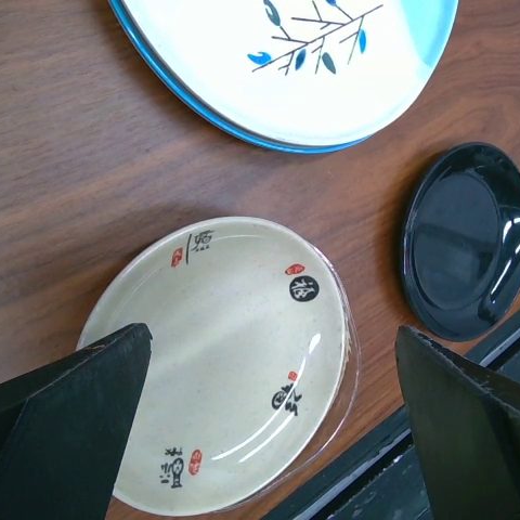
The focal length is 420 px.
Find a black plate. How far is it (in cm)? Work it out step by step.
Location: (467, 237)
Edges: (443, 337), (491, 145)
Size in the image = √((491 - 443)² + (337 - 145)²) = 198 px
Actual size ≈ 14.9 cm
Distance = focal length × actual size / size in the image = 420 × 14.9 / 198 = 31.6 cm
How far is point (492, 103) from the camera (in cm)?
34.0
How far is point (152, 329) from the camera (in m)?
0.201
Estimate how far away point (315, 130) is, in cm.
23.0
